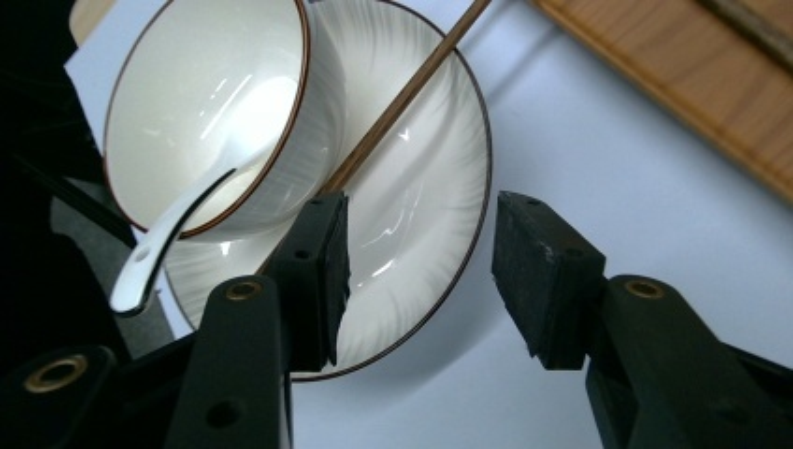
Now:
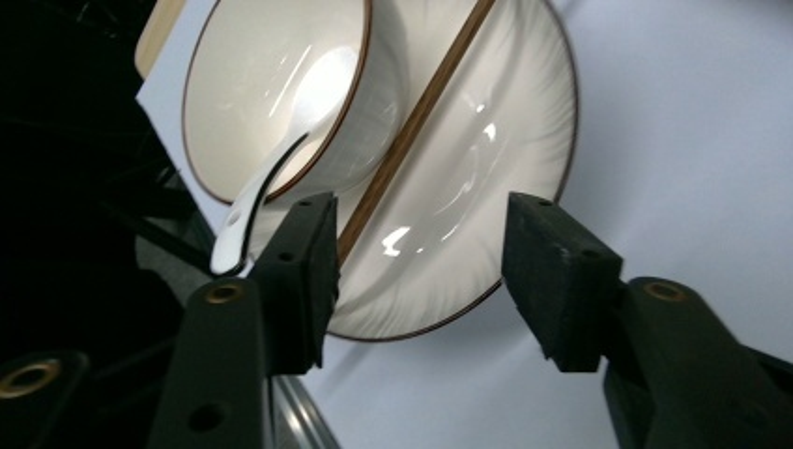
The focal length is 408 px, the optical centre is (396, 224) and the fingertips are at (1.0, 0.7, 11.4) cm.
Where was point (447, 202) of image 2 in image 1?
[372, 239]
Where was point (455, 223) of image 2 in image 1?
[388, 260]
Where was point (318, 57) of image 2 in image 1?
[258, 83]
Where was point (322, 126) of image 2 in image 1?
[251, 161]
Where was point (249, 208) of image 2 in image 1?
[161, 244]
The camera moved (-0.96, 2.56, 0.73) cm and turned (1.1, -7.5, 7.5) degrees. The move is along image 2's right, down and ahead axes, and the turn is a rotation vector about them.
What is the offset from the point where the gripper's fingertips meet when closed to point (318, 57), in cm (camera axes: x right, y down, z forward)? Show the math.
In image 1: (258, 83)
Lens distortion: small
Corrected for the turn = (258, 83) rotated by (-1.1, 7.5, -7.5) degrees = (300, 112)
Disparity in y = 112 − 57 = 55 px
Pixels from centre = 112 − 224 = -112 px
Depth = (focal length × move down − pixels from centre × move ahead) ÷ disparity = (408 × 2.56 − (-112) × 0.73) ÷ 55 = (1044.48 − (-81.76)) ÷ 55 = 1126.24 ÷ 55 = 20.5 cm
Right of the camera ≈ -3.9 cm
Down from the camera ≈ -8.5 cm
Offset = (right, down, depth) − fingertips = (-3.9, -8.5, 20.5) − (1.0, 0.7, 11.4) = (-4.9, -9.2, 9.1) cm
Between the fingers? no
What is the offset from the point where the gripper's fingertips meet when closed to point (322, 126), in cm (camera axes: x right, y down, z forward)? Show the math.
In image 1: (251, 161)
Lens distortion: small
Corrected for the turn = (251, 161) rotated by (-1.1, 7.5, -7.5) degrees = (303, 186)
Disparity in y = 186 − 126 = 60 px
Pixels from centre = 186 − 224 = -38 px
Depth = (focal length × move down − pixels from centre × move ahead) ÷ disparity = (408 × 2.56 − (-38) × 0.73) ÷ 60 = (1044.48 − (-27.74)) ÷ 60 = 1072.22 ÷ 60 = 17.9 cm
Right of the camera = (x − centre x) × depth ÷ focal length = (322 − 396) × 17.9 ÷ 408 = -3.2 cm
Down from the camera = (y − centre y) × depth ÷ focal length = (126 − 224) × 17.9 ÷ 408 = -4.3 cm
Offset = (right, down, depth) − fingertips = (-3.2, -4.3, 17.9) − (1.0, 0.7, 11.4) = (-4.2, -5.0, 6.5) cm
Between the fingers? no
